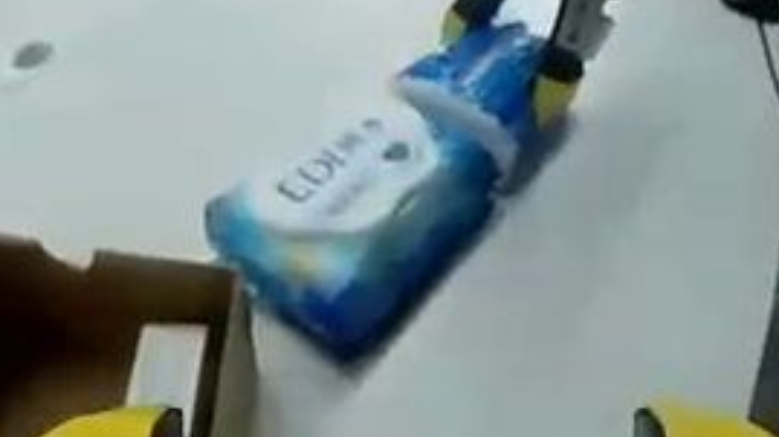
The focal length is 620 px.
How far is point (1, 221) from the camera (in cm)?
33.2
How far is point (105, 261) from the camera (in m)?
0.222
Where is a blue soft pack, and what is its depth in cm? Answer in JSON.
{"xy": [351, 227], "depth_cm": 28.1}
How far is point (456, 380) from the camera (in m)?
0.296
